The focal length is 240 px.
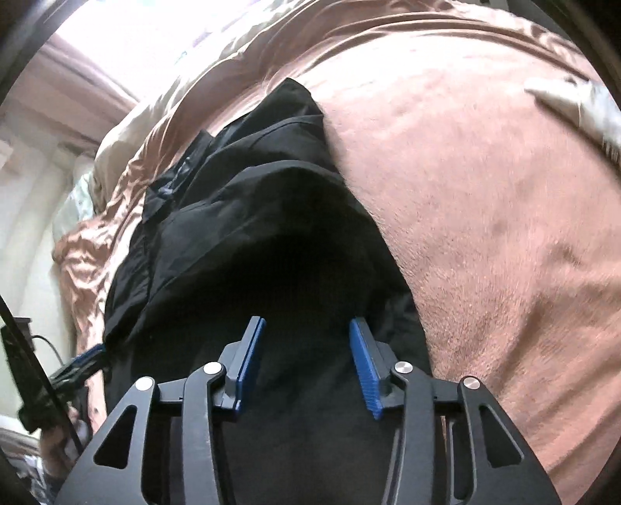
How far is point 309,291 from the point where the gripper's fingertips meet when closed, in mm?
22

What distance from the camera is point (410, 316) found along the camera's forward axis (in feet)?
0.37

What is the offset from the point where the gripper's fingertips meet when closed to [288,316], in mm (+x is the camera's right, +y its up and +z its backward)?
(-11, 7, -7)

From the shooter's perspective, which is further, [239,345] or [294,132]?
[294,132]

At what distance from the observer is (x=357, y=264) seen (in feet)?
0.43

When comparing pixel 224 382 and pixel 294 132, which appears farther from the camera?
pixel 294 132

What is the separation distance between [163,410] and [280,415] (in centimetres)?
7.4

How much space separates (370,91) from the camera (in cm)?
20.1

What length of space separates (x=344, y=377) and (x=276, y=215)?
3.80 inches

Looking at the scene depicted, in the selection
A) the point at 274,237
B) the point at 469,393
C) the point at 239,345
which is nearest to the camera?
the point at 469,393

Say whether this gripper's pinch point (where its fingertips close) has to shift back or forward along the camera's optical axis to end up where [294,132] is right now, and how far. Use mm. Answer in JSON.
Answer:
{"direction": "forward", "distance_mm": 41}

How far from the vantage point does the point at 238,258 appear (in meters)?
0.14

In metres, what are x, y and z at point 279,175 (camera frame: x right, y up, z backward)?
(-0.016, 0.051, -0.135)

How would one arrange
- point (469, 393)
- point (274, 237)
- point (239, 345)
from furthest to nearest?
point (274, 237) → point (239, 345) → point (469, 393)

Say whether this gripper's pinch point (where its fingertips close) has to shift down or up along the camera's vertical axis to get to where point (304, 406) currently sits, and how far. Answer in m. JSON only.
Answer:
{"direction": "down", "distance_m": 0.042}

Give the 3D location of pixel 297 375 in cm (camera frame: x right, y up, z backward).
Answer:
(-0.5, -6.2, -12.4)

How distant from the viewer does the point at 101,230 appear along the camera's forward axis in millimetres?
708

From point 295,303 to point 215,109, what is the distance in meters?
0.51

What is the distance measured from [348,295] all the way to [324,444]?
84 millimetres

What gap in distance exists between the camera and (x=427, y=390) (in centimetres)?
6.4

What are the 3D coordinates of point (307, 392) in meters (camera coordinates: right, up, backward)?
(0.001, -0.070, -0.120)

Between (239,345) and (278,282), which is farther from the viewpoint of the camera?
(278,282)

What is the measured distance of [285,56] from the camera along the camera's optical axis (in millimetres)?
362

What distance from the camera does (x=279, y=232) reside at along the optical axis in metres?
0.13

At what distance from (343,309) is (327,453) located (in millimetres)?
81

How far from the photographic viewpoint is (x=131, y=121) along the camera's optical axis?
64.7 centimetres

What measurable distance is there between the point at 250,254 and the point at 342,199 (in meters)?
0.06
